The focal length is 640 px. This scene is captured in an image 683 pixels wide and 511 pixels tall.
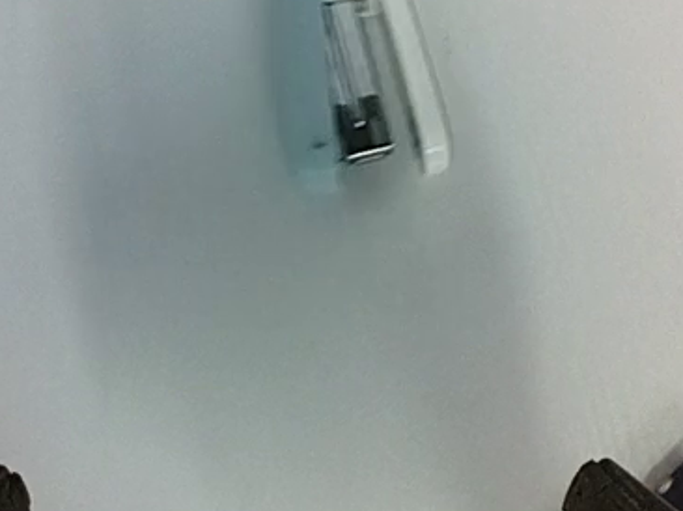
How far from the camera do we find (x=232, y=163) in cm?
21.7

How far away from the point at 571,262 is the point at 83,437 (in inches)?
7.14

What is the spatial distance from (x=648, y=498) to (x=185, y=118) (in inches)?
7.38

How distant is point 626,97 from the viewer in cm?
21.5

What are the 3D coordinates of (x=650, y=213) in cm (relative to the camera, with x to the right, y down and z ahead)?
(11.1, -1.3, 21.3)

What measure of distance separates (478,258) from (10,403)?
0.176 m

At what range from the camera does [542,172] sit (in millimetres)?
214

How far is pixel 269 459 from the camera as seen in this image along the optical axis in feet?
0.689

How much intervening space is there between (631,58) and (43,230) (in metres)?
0.226

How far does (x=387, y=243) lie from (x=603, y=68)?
0.338 feet

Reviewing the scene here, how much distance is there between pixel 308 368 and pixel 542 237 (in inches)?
3.54

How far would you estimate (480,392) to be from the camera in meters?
0.210

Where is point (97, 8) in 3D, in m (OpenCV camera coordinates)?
(-0.094, -0.094, 0.222)

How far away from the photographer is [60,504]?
21.0 centimetres

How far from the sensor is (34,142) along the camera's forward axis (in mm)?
219

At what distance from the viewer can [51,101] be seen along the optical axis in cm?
22.0

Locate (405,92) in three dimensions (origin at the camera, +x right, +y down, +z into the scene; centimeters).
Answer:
(2.2, -5.5, 21.4)

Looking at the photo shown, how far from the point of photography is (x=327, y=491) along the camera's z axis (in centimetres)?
20.9
